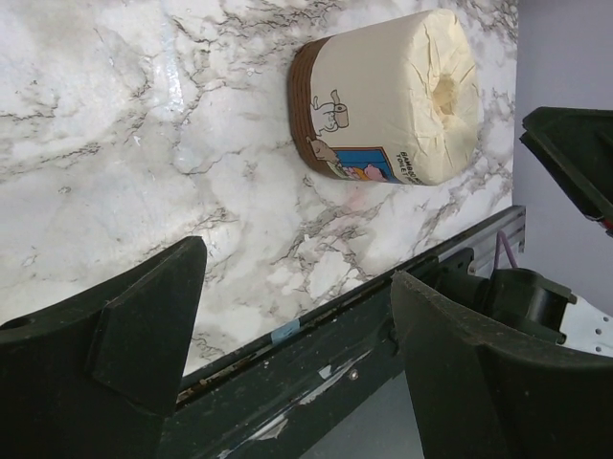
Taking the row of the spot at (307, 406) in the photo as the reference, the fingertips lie above it.
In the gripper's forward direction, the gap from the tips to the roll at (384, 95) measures 141 millimeters.
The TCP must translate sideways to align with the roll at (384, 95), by 55 millimeters right.
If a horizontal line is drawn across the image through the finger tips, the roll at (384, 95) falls above it.
